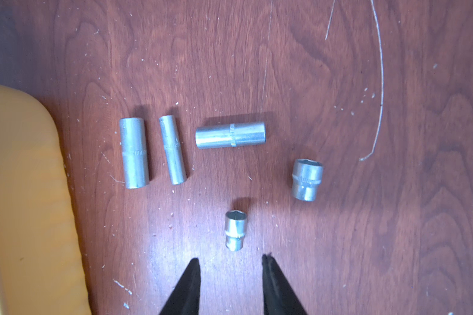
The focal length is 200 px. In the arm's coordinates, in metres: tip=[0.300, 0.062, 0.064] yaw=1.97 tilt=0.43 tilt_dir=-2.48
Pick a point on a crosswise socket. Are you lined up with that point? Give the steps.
Crosswise socket: at (229, 135)
Where the gripper would land: (245, 233)
Offset right in the image ≈ -0.011 m
Offset up in the image ≈ 0.062 m
Image right, in the arm's axes = (cos(yaw), sin(yaw)) = (cos(1.97), sin(1.97)) = (-0.389, 0.921)
Image up, in the arm's axes = (-sin(yaw), cos(yaw)) = (-0.921, -0.389)
Move = offset right × image right + offset up × image up = -0.011 × (-0.389, 0.921) + 0.062 × (-0.921, -0.389) = (-0.053, -0.034) m
New position = tip + move = (0.300, 0.062) + (-0.053, -0.034) = (0.247, 0.028) m
Distance to move = √((-0.053)² + (-0.034)²) = 0.063 m
Lined up (within 0.02 m)? 0.063 ≥ 0.02, so no
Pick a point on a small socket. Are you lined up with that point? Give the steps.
Small socket: at (235, 230)
Where the gripper would land: (245, 233)
Offset right in the image ≈ -0.007 m
Offset up in the image ≈ 0.002 m
Image right, in the arm's axes = (cos(yaw), sin(yaw)) = (cos(1.97), sin(1.97)) = (-0.389, 0.921)
Image up, in the arm's axes = (-sin(yaw), cos(yaw)) = (-0.921, -0.389)
Move = offset right × image right + offset up × image up = -0.007 × (-0.389, 0.921) + 0.002 × (-0.921, -0.389) = (0.001, -0.007) m
New position = tip + move = (0.300, 0.062) + (0.001, -0.007) = (0.301, 0.055) m
Distance to move = √(0.001² + (-0.007)²) = 0.007 m
Lined up (within 0.02 m)? 0.007 < 0.02, so yes
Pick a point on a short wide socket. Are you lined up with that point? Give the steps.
Short wide socket: at (306, 179)
Where the gripper would land: (245, 233)
Offset right in the image ≈ 0.038 m
Offset up in the image ≈ 0.036 m
Image right, in the arm's axes = (cos(yaw), sin(yaw)) = (cos(1.97), sin(1.97)) = (-0.389, 0.921)
Image up, in the arm's axes = (-sin(yaw), cos(yaw)) = (-0.921, -0.389)
Move = offset right × image right + offset up × image up = 0.038 × (-0.389, 0.921) + 0.036 × (-0.921, -0.389) = (-0.048, 0.021) m
New position = tip + move = (0.300, 0.062) + (-0.048, 0.021) = (0.252, 0.083) m
Distance to move = √((-0.048)² + 0.021²) = 0.052 m
Lined up (within 0.02 m)? 0.052 ≥ 0.02, so no
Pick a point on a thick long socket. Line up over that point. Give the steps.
Thick long socket: at (134, 152)
Where the gripper would land: (245, 233)
Offset right in the image ≈ -0.080 m
Offset up in the image ≈ 0.050 m
Image right, in the arm's axes = (cos(yaw), sin(yaw)) = (cos(1.97), sin(1.97)) = (-0.389, 0.921)
Image up, in the arm's axes = (-sin(yaw), cos(yaw)) = (-0.921, -0.389)
Move = offset right × image right + offset up × image up = -0.080 × (-0.389, 0.921) + 0.050 × (-0.921, -0.389) = (-0.015, -0.093) m
New position = tip + move = (0.300, 0.062) + (-0.015, -0.093) = (0.285, -0.031) m
Distance to move = √((-0.015)² + (-0.093)²) = 0.094 m
Lined up already (within 0.02 m)? 0.094 ≥ 0.02, so no
